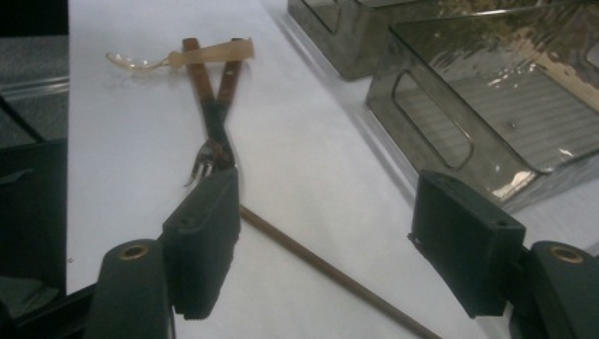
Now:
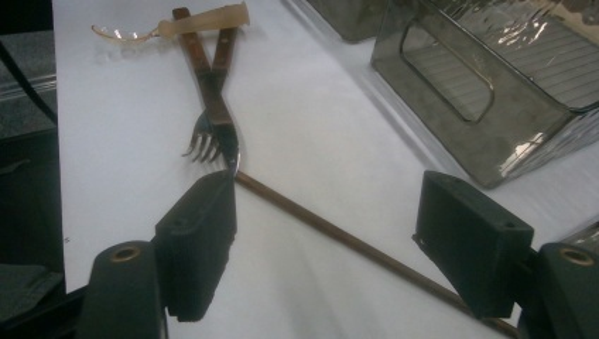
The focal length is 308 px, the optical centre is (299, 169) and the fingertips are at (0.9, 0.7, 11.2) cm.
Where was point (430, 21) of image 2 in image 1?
[419, 73]
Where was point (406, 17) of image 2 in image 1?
[399, 64]
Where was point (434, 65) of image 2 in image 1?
[423, 107]
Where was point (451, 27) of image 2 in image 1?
[437, 80]
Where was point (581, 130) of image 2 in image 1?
[551, 183]
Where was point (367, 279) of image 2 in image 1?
[349, 312]
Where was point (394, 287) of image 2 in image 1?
[374, 321]
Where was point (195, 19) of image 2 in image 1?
[204, 51]
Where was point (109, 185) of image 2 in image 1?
[113, 208]
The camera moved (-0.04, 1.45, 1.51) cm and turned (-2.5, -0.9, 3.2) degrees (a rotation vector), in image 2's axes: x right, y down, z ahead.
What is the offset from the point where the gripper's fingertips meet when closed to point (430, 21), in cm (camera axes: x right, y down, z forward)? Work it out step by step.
Match in image 1: (419, 73)
Lens distortion: small
Without the rotation = (419, 73) rotated by (2.5, 0.9, -3.2) degrees = (420, 51)
Shift in y = 51 − 21 = 30 px
Pixels from centre = 51 − 169 = -118 px
Depth = (focal length × move down − pixels from centre × move ahead) / shift = (308 × 1.45 − (-118) × 1.51) / 30 = (446.6 − (-178.18)) / 30 = 624.78 / 30 = 20.8 cm
Right of the camera = (x − centre x) × depth / focal length = (430 − 299) × 20.8 / 308 = 8.8 cm
Down from the camera = (y − centre y) × depth / focal length = (21 − 169) × 20.8 / 308 = -10.0 cm
From the fingertips = (right, down, depth) − fingertips = (8.8, -10.0, 20.8) − (0.9, 0.7, 11.2) = (7.9, -10.7, 9.6) cm
Would the fingertips close on that exact spot? no
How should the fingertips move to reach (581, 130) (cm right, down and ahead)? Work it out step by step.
Match in image 1: (551, 183)
Lens distortion: small
Without the rotation = (551, 183) rotated by (2.5, 0.9, -3.2) degrees = (559, 155)
Shift in y = 155 − 130 = 25 px
Pixels from centre = 155 − 169 = -14 px
Depth = (focal length × move down − pixels from centre × move ahead) / shift = (308 × 1.45 − (-14) × 1.51) / 25 = (446.6 − (-21.14)) / 25 = 467.74 / 25 = 18.7 cm
Right of the camera ≈ 17.3 cm
Down from the camera ≈ -2.4 cm
From the fingertips = (right, down, depth) − fingertips = (17.3, -2.4, 18.7) − (0.9, 0.7, 11.2) = (16.4, -3.1, 7.5) cm
Would the fingertips close on that exact spot? no
